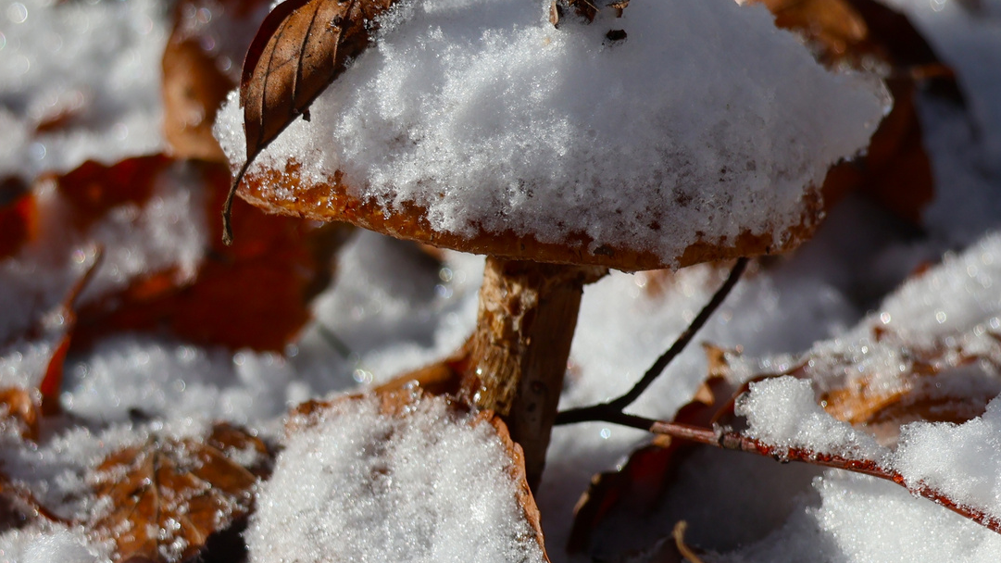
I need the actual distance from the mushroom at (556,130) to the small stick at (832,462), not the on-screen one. 5.3 centimetres
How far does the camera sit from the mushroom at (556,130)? 16.9 centimetres
